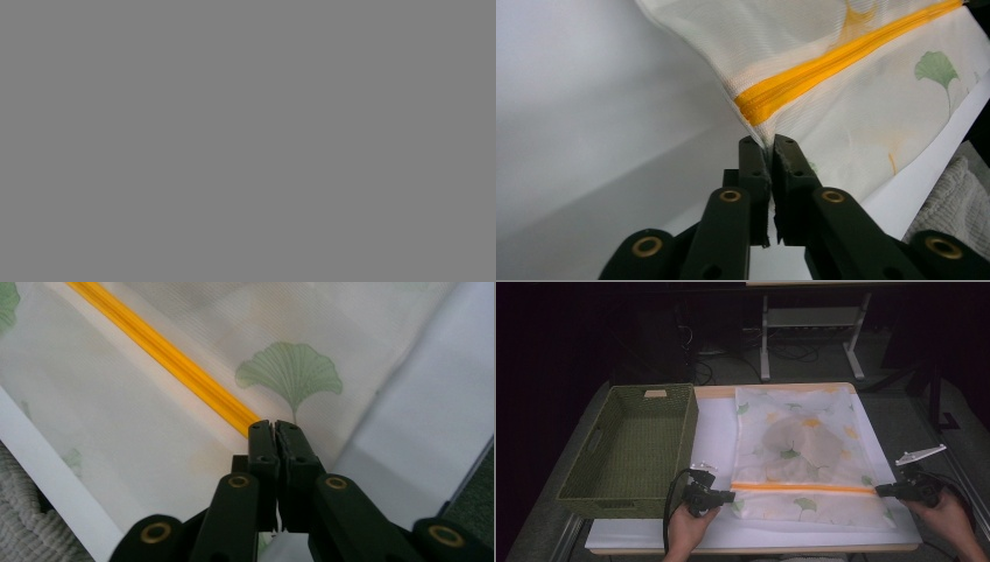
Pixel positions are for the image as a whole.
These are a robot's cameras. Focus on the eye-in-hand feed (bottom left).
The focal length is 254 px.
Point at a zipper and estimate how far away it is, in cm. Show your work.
Pixel: (175, 357)
Edges: (156, 360), (170, 343)
Size in pixels = √((170 − 156)² + (360 − 343)²) = 22 px
True size ≈ 1.4 cm
Depth = focal length × true size ÷ size in pixels = 254 × 1.4 ÷ 22 = 16.2 cm
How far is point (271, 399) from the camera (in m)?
0.134
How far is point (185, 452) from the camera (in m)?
0.141
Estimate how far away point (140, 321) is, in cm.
17.2
